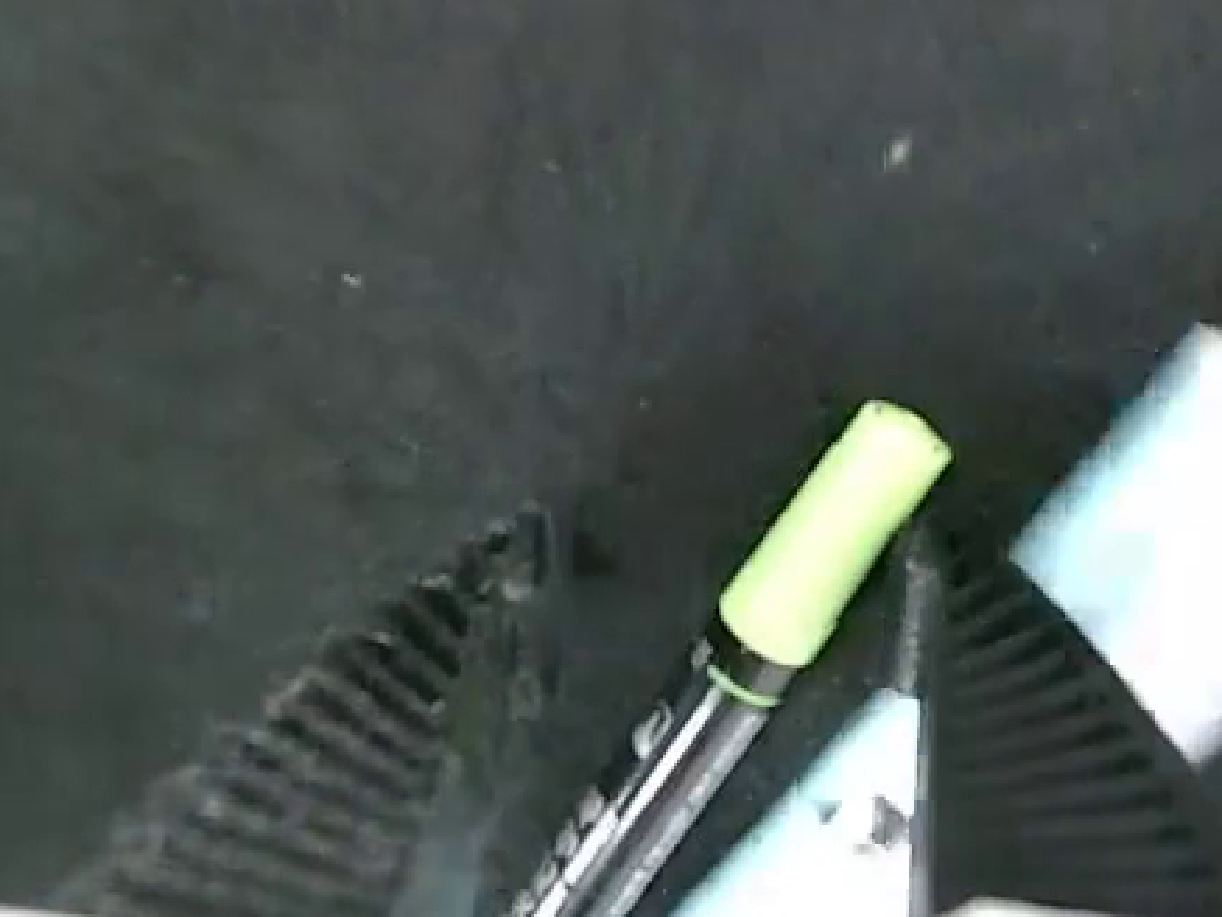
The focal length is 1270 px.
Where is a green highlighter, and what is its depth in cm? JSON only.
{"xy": [784, 599], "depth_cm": 12.3}
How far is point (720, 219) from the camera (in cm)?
11.7
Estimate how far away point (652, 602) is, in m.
0.132
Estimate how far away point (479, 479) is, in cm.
12.7
